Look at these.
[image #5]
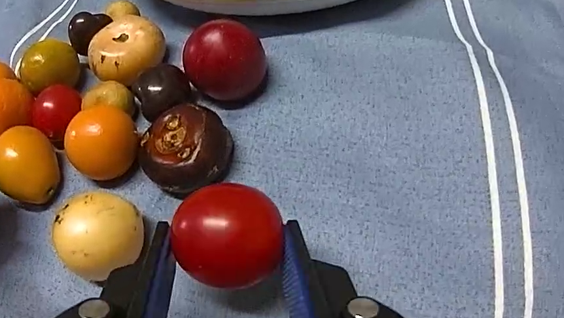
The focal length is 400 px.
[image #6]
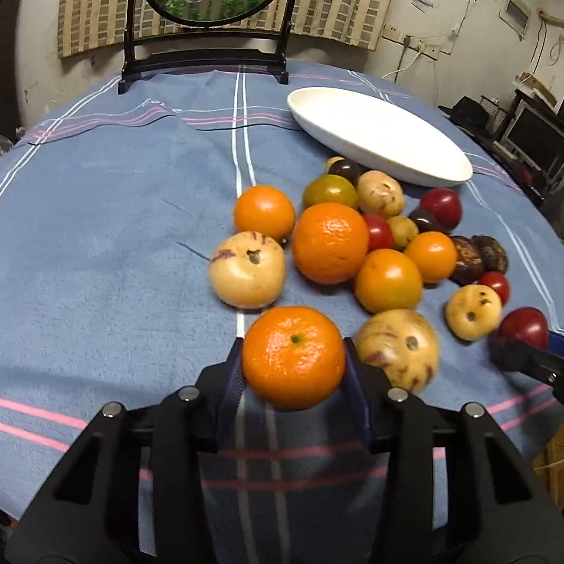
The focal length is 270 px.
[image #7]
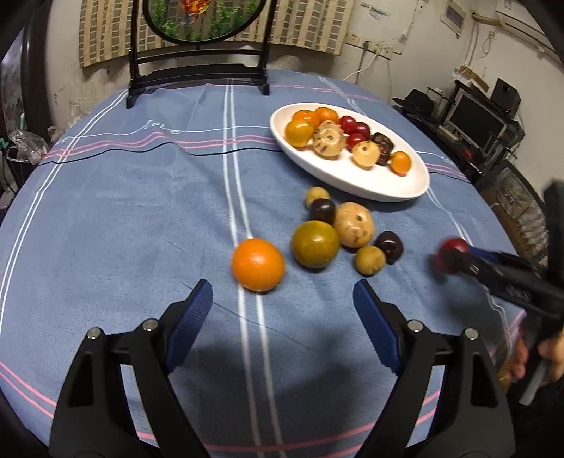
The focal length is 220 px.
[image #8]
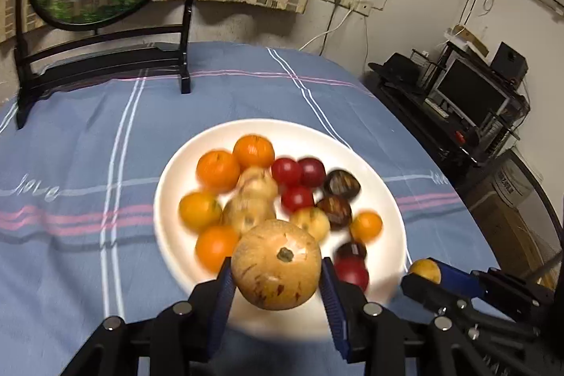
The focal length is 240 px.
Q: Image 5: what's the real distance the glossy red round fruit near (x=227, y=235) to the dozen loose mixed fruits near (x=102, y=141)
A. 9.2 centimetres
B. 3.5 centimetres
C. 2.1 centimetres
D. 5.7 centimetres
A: A. 9.2 centimetres
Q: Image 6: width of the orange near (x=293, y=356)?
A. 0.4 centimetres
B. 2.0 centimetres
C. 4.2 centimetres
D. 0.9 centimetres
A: C. 4.2 centimetres
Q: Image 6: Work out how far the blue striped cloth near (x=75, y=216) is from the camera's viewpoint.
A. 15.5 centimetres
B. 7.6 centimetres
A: A. 15.5 centimetres
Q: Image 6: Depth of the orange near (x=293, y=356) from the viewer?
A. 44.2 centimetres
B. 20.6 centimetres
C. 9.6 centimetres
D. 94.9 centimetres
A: C. 9.6 centimetres
